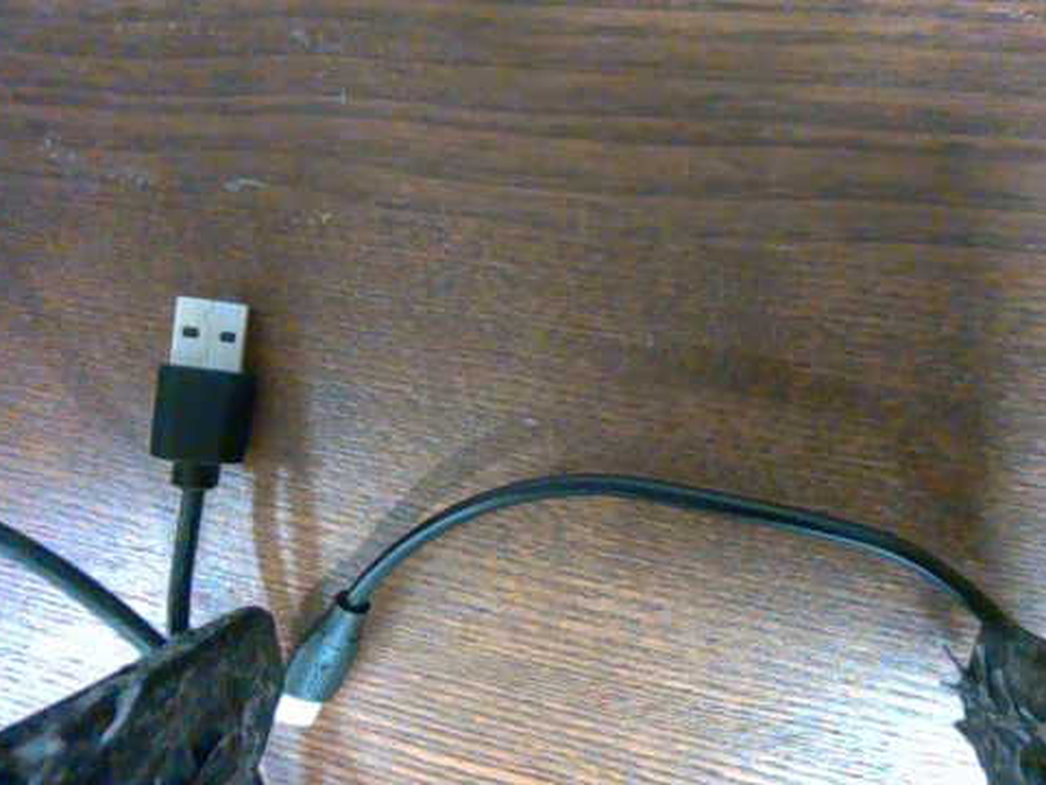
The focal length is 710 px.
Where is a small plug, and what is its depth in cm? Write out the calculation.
Pixel: (323, 657)
Endpoints: (296, 650), (347, 675)
Span in pixels = √((347 − 296)² + (675 − 650)²) = 57 px
Real span ≈ 1.0 cm
Depth = focal length × real span / span in pixels = 710 × 1.0 / 57 = 12.5 cm
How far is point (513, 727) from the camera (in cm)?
12.6
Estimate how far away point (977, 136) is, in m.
0.103
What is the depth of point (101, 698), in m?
0.066
